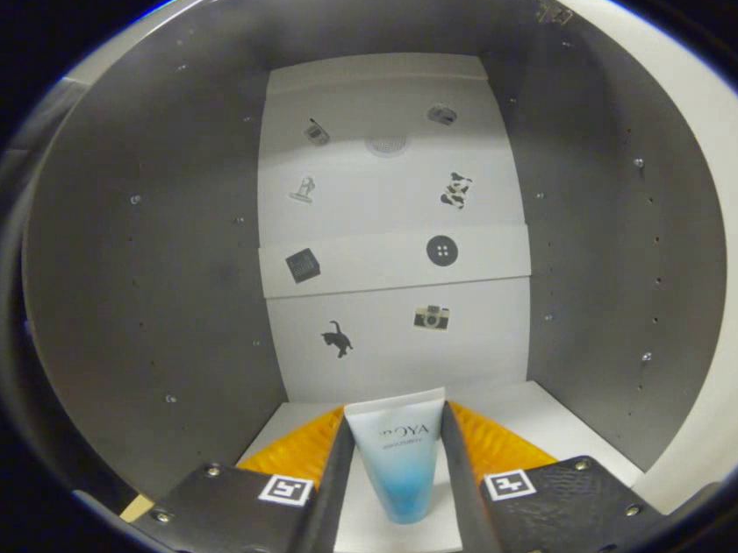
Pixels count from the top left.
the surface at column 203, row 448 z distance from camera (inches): 6.5
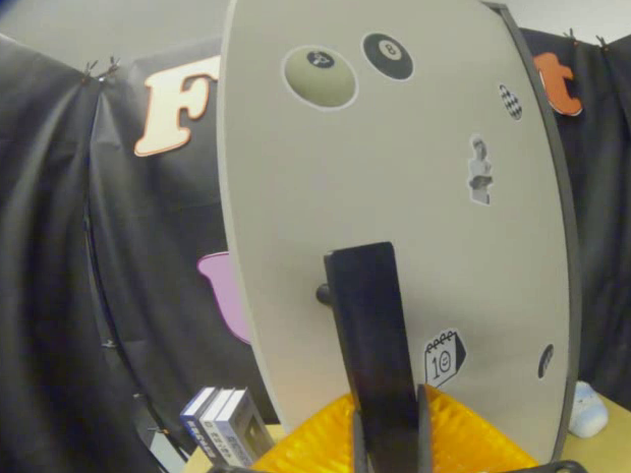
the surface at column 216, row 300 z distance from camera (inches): 32.2
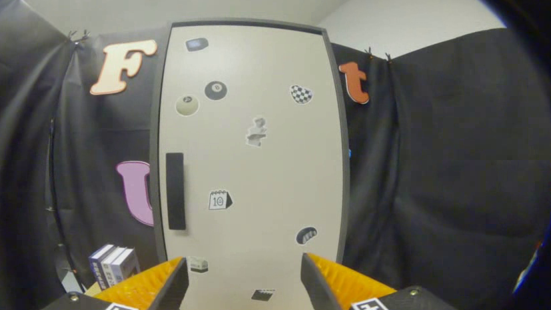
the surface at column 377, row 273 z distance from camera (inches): 43.4
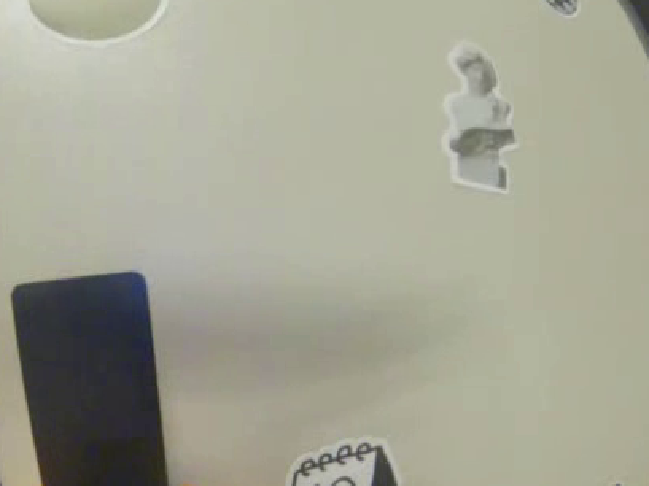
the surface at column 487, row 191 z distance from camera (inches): 7.2
